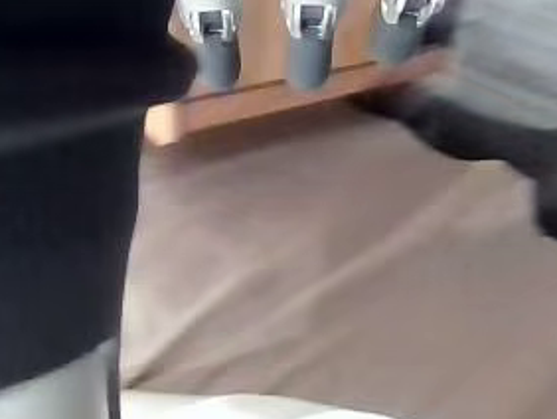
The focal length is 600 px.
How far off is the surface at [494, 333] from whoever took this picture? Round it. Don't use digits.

forty-two centimetres

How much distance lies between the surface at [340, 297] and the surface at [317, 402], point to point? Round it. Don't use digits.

nine centimetres

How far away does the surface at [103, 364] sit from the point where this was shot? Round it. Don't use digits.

six centimetres

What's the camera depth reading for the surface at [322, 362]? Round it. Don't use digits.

thirty-nine centimetres

